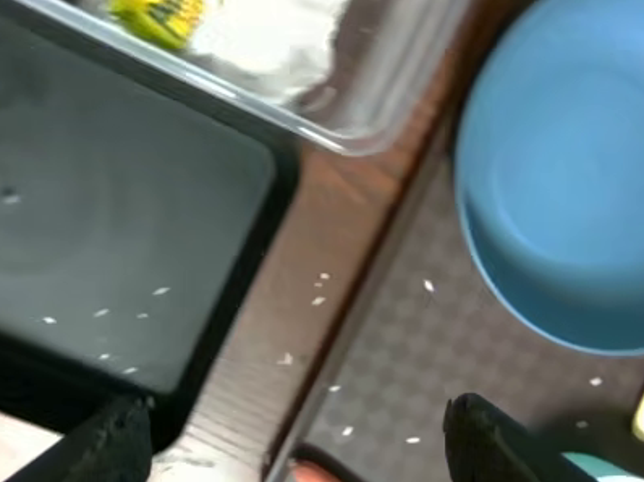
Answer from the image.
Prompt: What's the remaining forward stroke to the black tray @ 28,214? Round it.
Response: 19 cm.

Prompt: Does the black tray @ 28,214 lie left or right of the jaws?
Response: Left.

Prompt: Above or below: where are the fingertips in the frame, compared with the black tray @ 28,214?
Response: Below.

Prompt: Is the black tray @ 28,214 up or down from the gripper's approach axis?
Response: Down.

